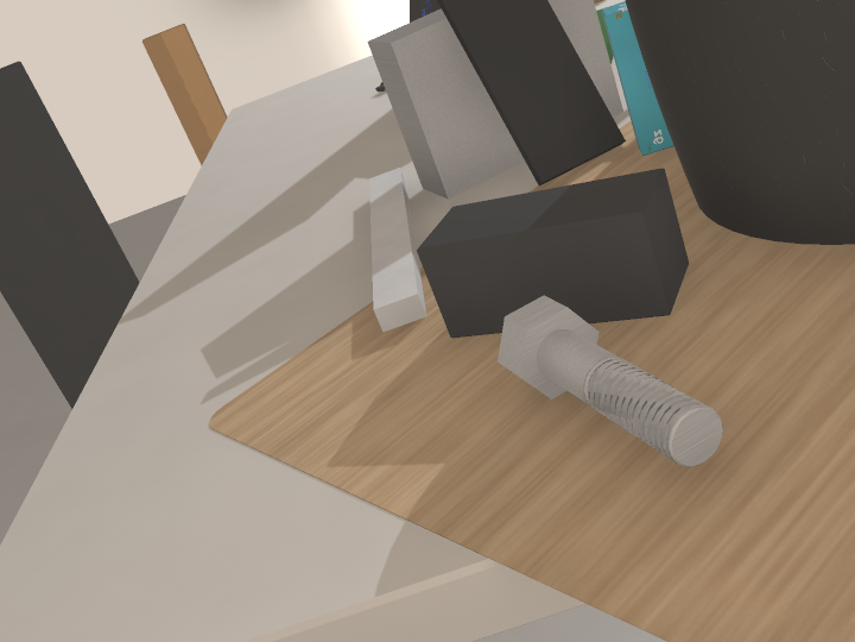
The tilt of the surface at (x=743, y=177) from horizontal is 84°.
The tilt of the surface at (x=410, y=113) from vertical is 1°.
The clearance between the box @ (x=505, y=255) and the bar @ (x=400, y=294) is 24 millimeters.
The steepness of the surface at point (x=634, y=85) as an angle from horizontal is 90°.
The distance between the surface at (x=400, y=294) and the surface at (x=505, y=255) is 83 millimeters.
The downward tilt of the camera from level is 24°.
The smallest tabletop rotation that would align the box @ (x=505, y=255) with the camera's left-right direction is 24°.
